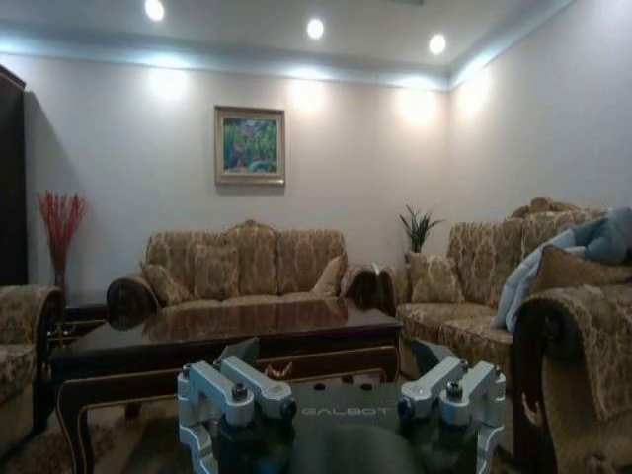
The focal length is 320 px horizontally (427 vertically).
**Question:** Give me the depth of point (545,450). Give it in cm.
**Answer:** 136.9 cm.

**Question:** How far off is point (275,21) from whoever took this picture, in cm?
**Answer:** Maybe 318.6 cm.

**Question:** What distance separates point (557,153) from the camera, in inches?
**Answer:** I'd say 105.9 in.

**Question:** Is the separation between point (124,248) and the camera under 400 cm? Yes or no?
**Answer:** Yes

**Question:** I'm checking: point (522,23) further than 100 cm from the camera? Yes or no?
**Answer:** Yes

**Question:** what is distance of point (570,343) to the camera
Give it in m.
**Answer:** Around 1.280 m.

